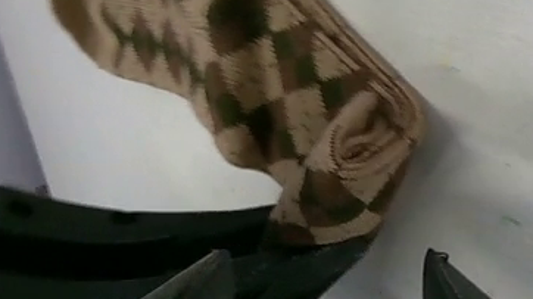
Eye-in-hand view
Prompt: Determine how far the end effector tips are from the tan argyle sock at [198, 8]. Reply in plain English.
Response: The tan argyle sock at [198, 8] lies roughly 4.6 inches from the fingertips.

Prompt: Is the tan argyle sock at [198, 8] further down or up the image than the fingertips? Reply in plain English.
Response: In the image, the tan argyle sock at [198, 8] appears further up.

